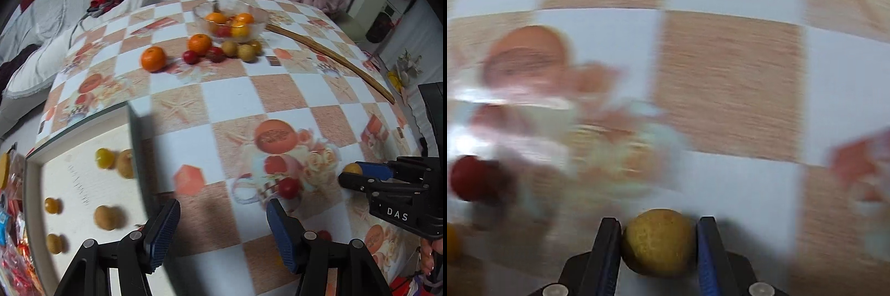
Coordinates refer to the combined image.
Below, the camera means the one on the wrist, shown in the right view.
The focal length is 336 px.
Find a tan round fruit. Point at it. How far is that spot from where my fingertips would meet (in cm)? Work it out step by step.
Where the fingertips would meet: at (659, 237), depth ~ 12.9 cm
Tan round fruit: at (658, 248), depth ~ 10.4 cm
Forward = object depth - fingertip depth = 10.4 - 12.9 = -2.5 cm
Right of the fingertips ~ 0.0 cm
Down from the fingertips ~ -0.3 cm
Straight-line distance = sqrt(forward**2 + right**2 + down**2) = sqrt((-2.5)**2 + 0.0**2 + (-0.3)**2) = 2.5 cm
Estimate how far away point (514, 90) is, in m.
0.150
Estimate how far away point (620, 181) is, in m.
0.135
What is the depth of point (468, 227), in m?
0.141
